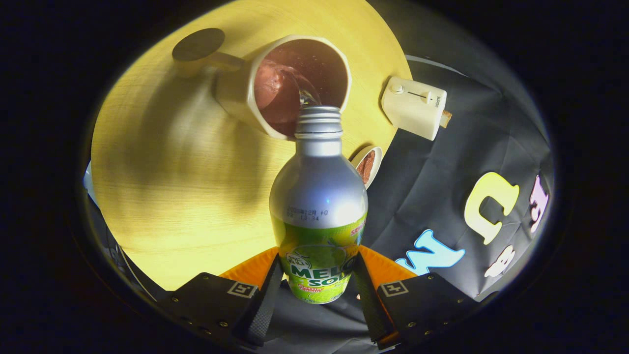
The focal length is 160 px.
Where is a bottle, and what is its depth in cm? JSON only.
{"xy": [317, 200], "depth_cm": 8.0}
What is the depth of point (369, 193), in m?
0.705
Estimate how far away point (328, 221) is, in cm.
8.1
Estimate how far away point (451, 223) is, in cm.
49.5
